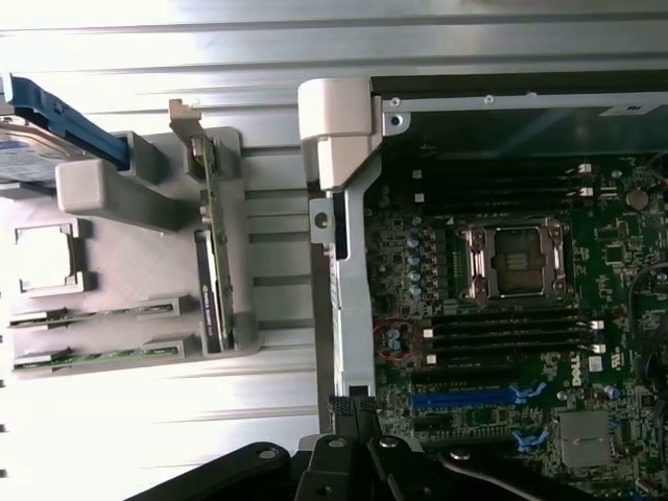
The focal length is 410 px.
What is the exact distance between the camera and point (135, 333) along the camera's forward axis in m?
0.36

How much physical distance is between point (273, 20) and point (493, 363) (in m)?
0.38

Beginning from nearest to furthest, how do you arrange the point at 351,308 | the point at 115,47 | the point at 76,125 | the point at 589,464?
the point at 351,308
the point at 76,125
the point at 589,464
the point at 115,47

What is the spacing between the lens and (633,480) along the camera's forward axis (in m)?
0.36

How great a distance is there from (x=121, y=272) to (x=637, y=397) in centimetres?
47.3

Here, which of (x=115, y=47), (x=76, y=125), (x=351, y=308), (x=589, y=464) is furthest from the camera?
(x=115, y=47)

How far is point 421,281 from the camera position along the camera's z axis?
35.9 cm

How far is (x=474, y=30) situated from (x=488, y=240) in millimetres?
205

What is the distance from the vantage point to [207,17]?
0.39m

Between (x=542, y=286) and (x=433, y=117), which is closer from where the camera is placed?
(x=433, y=117)

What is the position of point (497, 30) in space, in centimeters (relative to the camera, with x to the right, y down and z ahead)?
(15.7, -21.5, 39.0)

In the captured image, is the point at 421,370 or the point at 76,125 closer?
the point at 76,125

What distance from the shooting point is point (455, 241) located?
0.36m

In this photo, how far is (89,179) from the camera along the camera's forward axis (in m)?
0.23

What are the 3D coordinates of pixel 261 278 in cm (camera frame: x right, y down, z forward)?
(-6.5, 2.1, 37.6)

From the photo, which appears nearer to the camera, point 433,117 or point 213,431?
point 433,117

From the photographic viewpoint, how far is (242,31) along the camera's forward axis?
38.5 centimetres

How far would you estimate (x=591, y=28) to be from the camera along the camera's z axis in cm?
39.2

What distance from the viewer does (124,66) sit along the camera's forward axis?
382mm

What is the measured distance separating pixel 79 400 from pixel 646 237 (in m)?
0.53

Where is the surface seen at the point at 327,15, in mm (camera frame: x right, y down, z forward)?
(-6, -228, 387)

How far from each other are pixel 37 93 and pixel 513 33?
0.40 meters

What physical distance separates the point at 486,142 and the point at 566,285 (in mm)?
150
